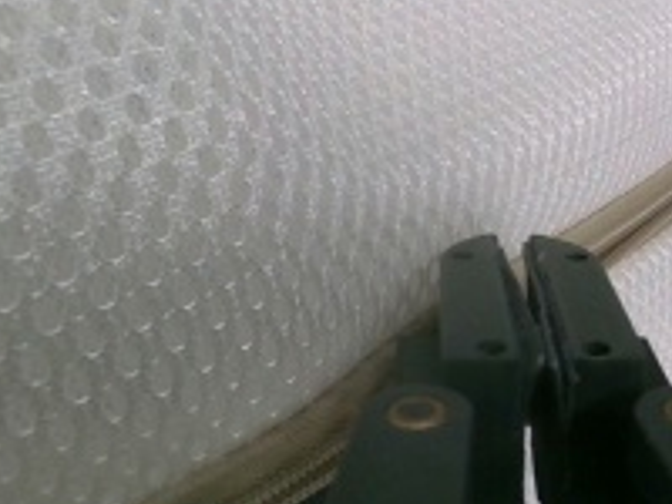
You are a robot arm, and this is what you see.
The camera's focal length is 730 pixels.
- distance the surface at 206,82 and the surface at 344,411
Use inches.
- I'd say 2.0 inches.
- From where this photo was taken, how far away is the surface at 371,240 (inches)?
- The camera is 4.8 inches from the surface at 371,240.
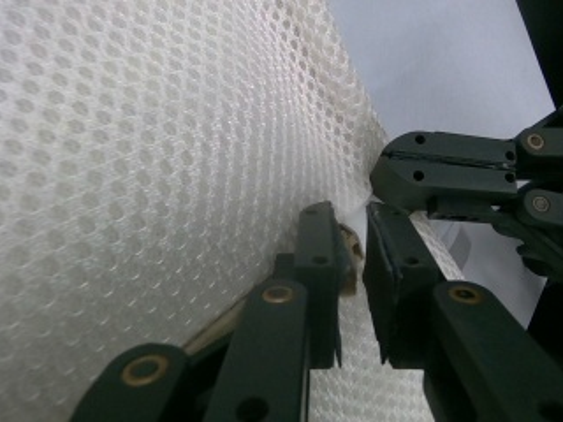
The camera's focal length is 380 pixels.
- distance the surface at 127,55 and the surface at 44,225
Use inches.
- I'd say 1.6 inches.
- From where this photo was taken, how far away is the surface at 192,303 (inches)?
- The camera is 3.1 inches from the surface at 192,303.
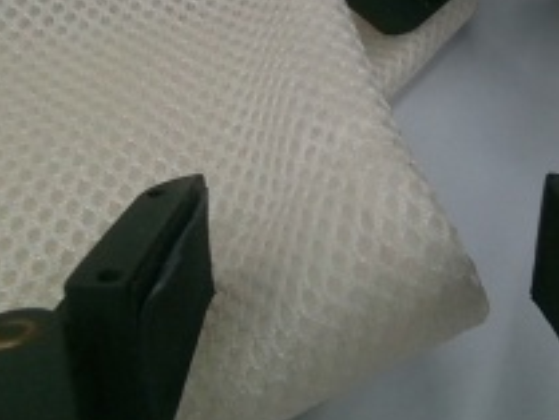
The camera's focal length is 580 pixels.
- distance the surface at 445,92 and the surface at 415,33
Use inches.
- I'd say 0.9 inches.
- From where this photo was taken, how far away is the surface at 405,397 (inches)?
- The camera is 6.0 inches from the surface at 405,397.
